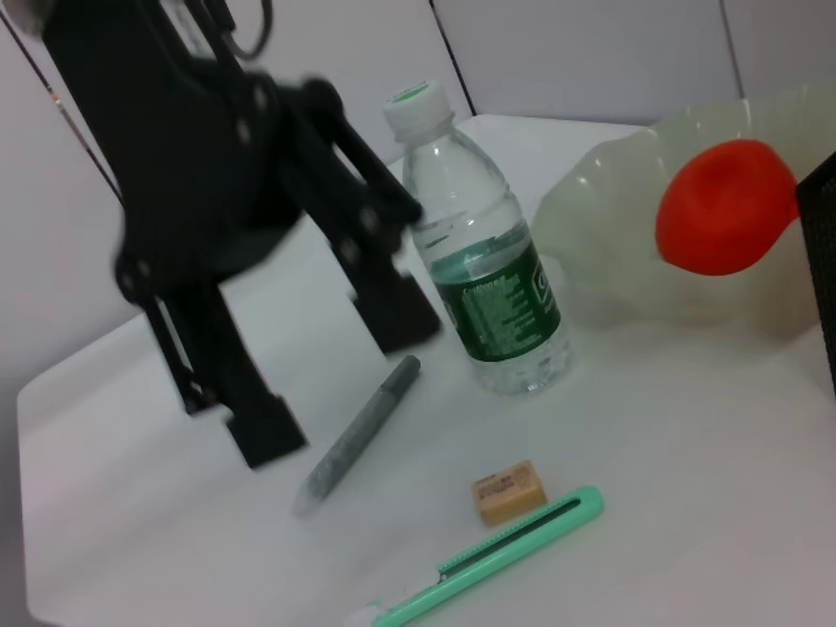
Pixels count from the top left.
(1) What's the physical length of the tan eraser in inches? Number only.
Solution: 1.3
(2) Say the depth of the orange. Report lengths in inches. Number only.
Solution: 17.3
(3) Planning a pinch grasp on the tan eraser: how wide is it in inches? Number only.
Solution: 0.9
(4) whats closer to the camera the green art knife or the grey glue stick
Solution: green art knife
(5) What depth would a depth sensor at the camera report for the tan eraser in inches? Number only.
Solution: 14.7
